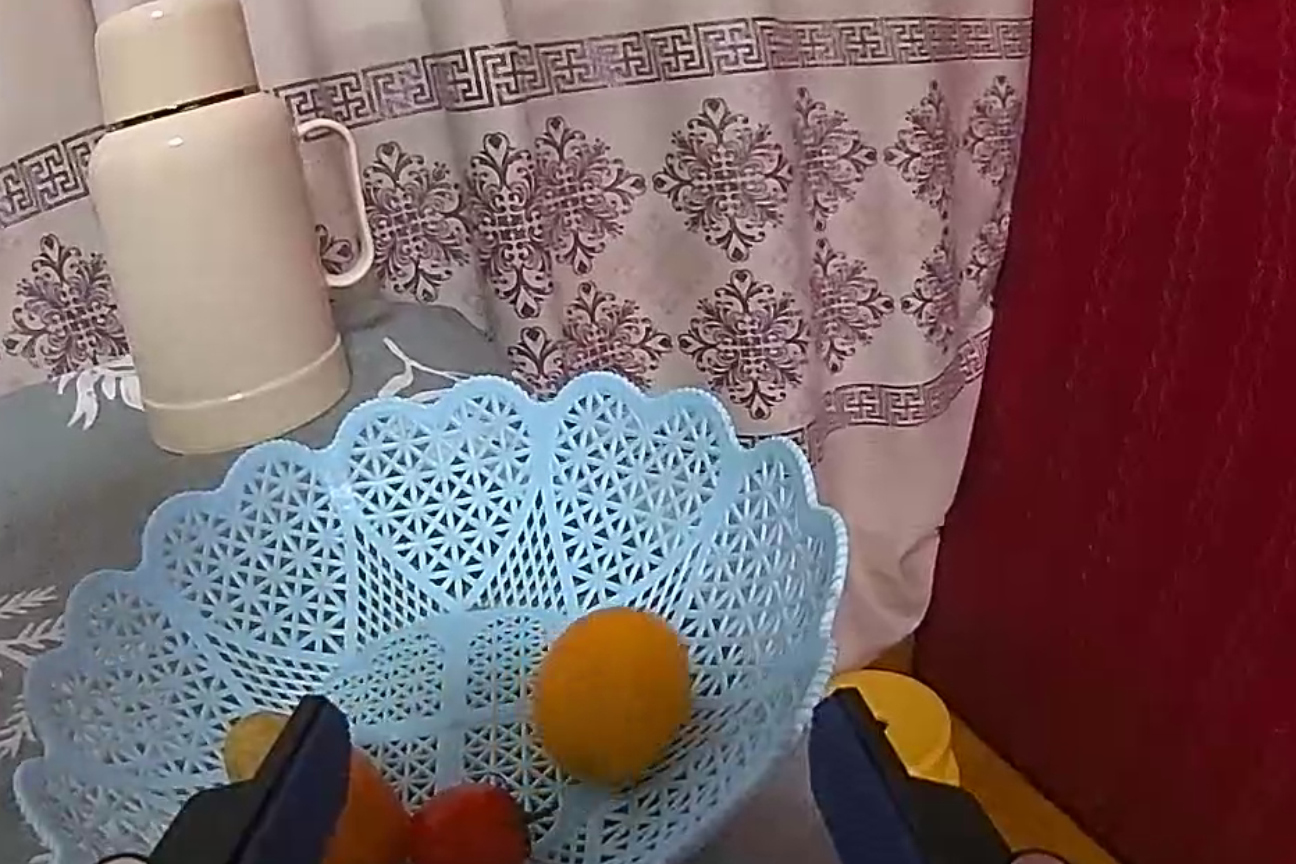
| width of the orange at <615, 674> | 37 mm. |
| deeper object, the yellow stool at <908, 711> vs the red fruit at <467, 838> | The yellow stool. |
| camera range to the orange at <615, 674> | 196 mm. |
